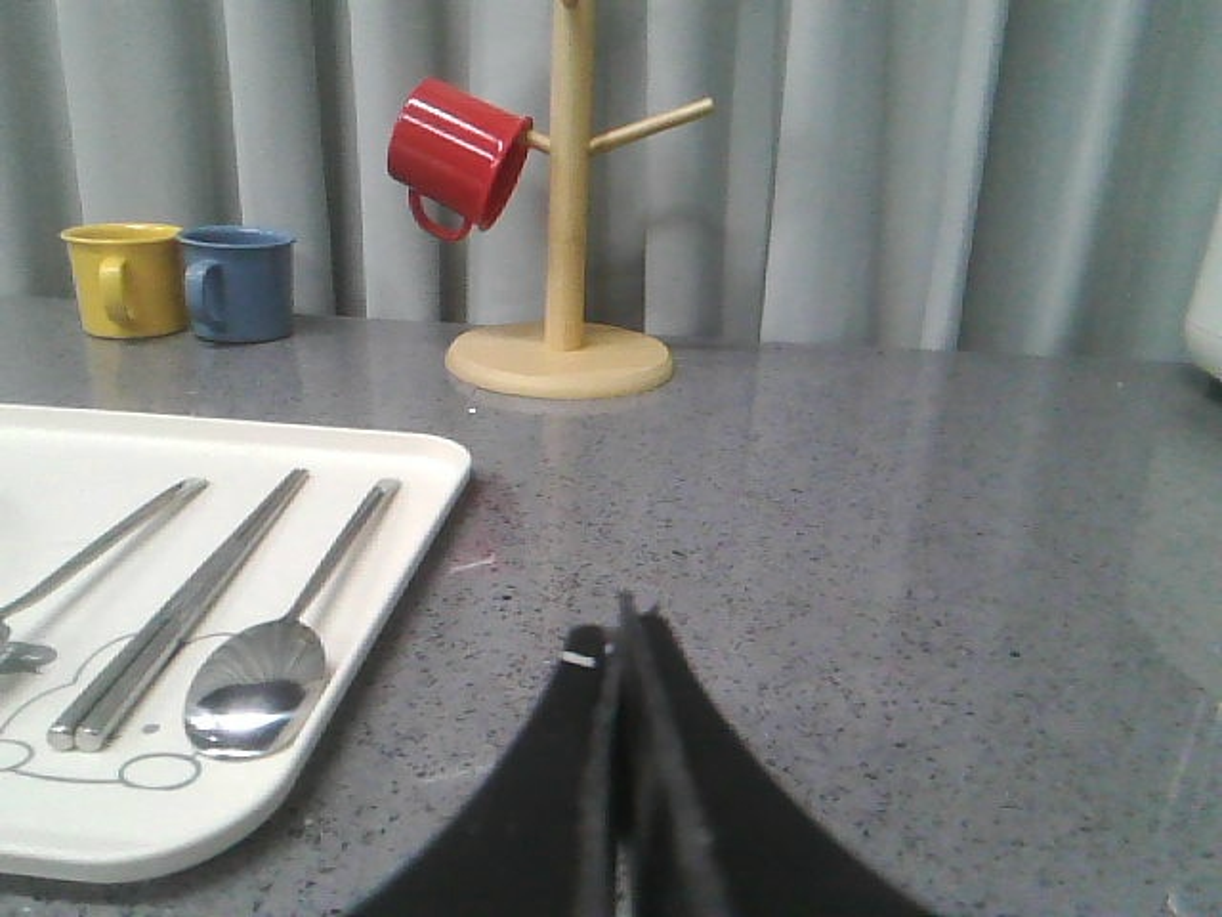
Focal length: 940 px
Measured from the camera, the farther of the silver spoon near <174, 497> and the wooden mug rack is the wooden mug rack.
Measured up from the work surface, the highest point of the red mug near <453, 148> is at 16.3 cm.
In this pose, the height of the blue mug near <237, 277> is 6.5 cm.
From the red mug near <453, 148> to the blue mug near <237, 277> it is 19.0 cm.
